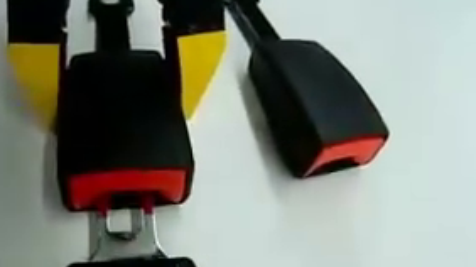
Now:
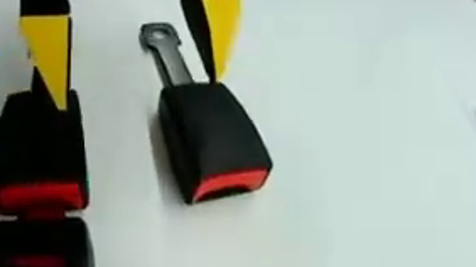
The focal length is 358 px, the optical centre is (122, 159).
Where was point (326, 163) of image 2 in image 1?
[416, 135]
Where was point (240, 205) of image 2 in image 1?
[346, 179]
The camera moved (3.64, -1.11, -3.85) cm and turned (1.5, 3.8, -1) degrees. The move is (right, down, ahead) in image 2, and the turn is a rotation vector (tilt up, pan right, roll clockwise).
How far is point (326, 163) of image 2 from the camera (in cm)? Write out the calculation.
Same point in image 1: (416, 135)
Lens distortion: too large to triangulate
Depth ≈ 23.3 cm
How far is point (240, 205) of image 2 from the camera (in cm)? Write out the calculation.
Same point in image 1: (346, 179)
Lens distortion: too large to triangulate
Depth ≈ 21.2 cm
